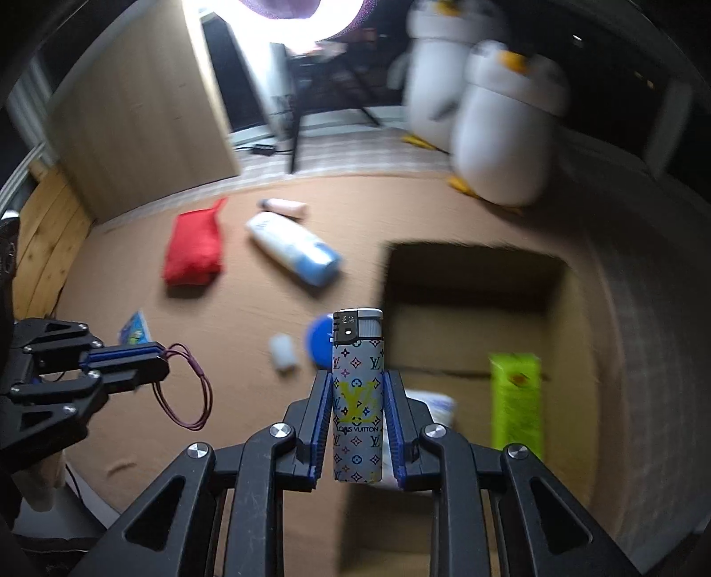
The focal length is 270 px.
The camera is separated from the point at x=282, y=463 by 68 millimetres.
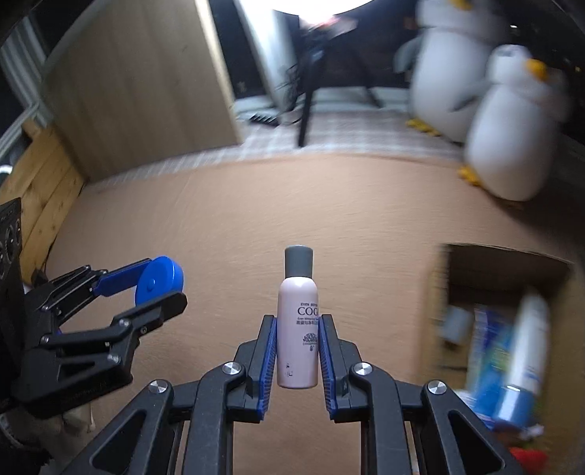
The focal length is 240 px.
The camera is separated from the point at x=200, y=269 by 274 millimetres.
